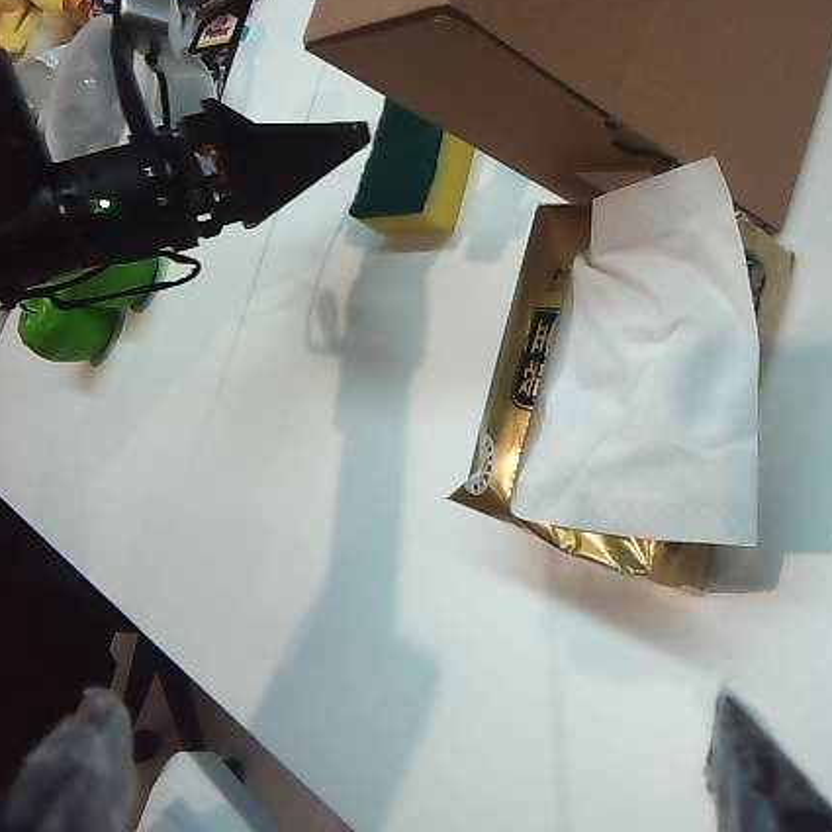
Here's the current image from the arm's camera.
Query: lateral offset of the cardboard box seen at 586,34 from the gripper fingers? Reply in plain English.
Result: Something like 28 mm to the right.
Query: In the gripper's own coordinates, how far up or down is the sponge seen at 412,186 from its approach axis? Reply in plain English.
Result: It's 99 mm down in the gripper's frame.
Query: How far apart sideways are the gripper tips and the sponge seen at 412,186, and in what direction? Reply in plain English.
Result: From here, 55 mm to the left.
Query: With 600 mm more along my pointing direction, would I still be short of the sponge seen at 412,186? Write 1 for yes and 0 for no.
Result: 0
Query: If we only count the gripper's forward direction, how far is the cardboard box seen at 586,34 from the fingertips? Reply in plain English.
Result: The cardboard box seen at 586,34 is 221 mm ahead.
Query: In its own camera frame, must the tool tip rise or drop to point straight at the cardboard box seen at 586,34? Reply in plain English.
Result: Up, in its own frame.
